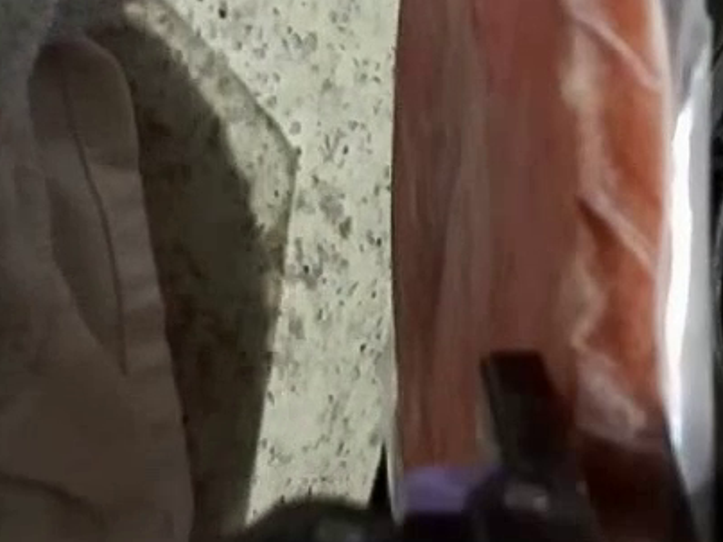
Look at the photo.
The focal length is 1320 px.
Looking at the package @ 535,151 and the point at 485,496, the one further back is the package @ 535,151.
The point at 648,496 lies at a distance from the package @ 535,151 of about 4 cm.
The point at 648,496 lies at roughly 15 cm from the camera.
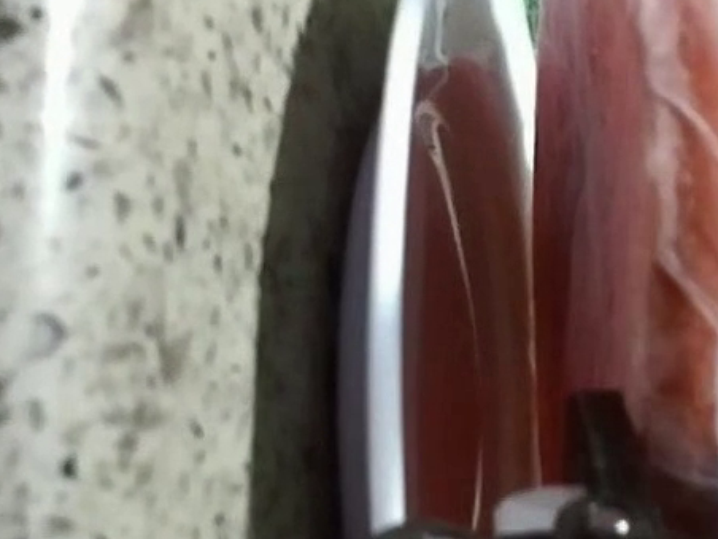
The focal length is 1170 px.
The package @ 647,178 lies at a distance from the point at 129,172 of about 7 cm.
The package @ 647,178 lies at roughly 16 cm from the camera.
